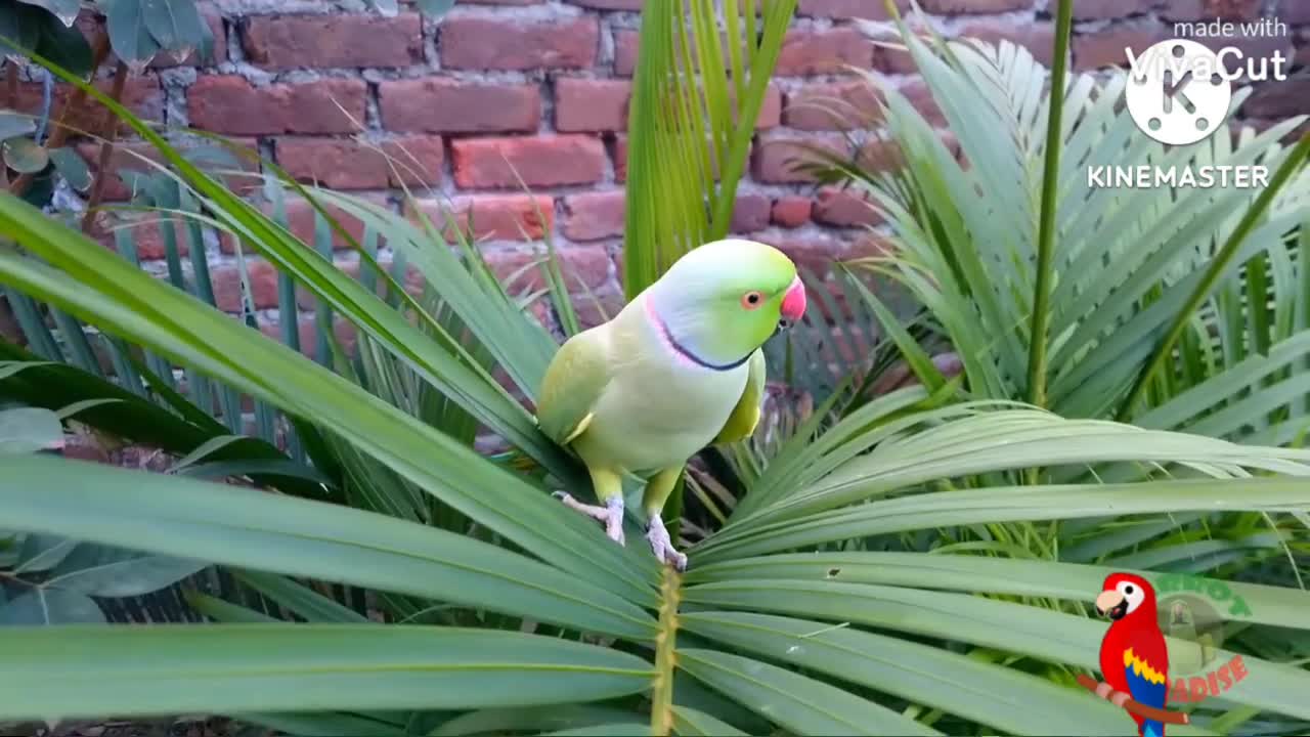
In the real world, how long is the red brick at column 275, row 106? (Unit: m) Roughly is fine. Around 0.2 meters
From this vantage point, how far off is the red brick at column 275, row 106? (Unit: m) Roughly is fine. Around 1.3 meters
